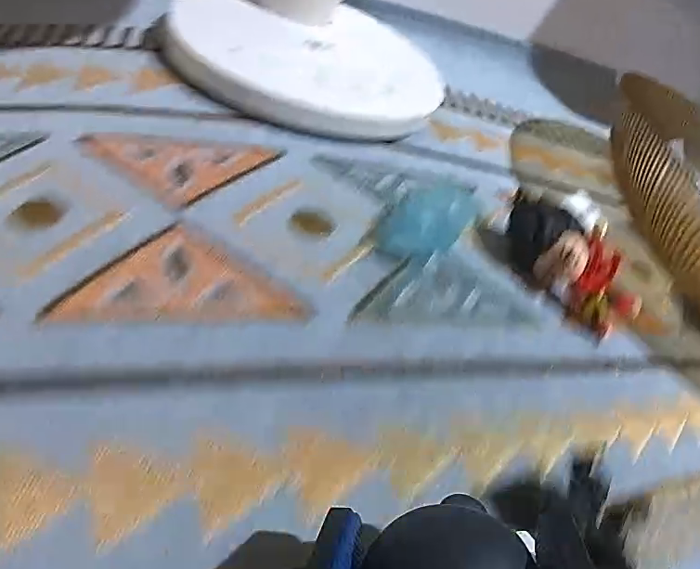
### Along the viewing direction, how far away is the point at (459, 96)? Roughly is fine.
35 cm

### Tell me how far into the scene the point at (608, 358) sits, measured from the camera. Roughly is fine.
23 cm

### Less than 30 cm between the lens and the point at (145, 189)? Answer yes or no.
yes

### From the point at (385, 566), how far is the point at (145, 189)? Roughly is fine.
15 cm

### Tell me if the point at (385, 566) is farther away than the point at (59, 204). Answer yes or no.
no

